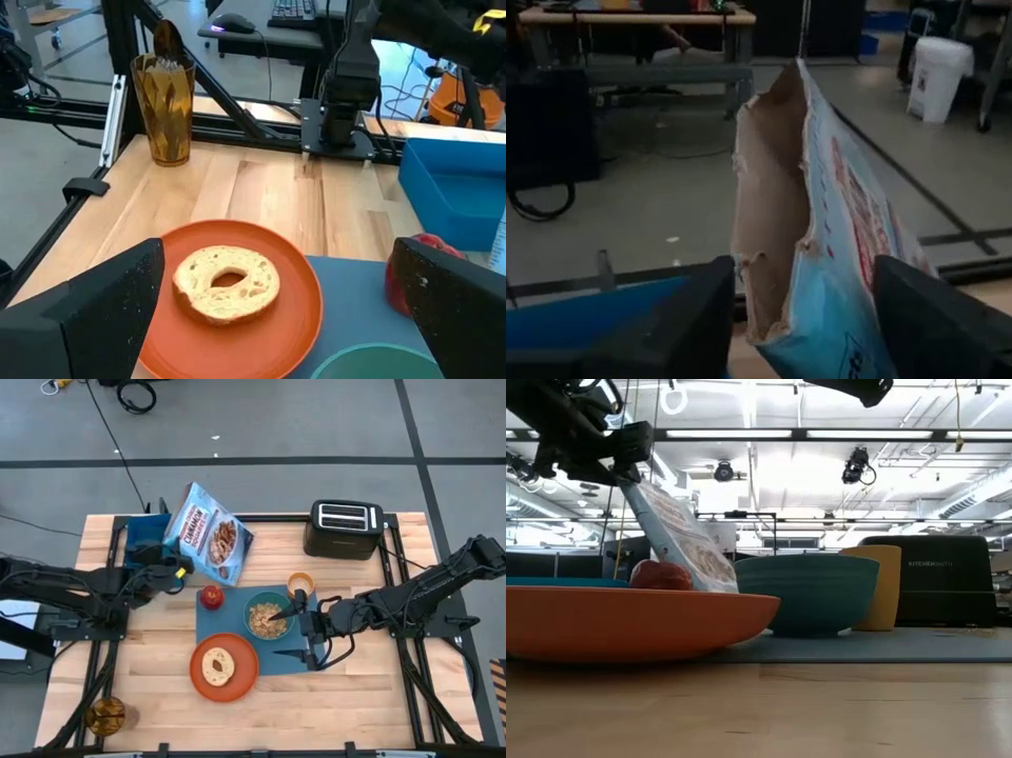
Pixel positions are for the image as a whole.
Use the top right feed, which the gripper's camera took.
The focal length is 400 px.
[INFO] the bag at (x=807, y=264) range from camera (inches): 3.5
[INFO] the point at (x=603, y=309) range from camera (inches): 12.7
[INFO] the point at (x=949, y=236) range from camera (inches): 82.4
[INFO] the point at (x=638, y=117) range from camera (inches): 122.2
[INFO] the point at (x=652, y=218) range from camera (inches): 76.2
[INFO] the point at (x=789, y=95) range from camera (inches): 5.2
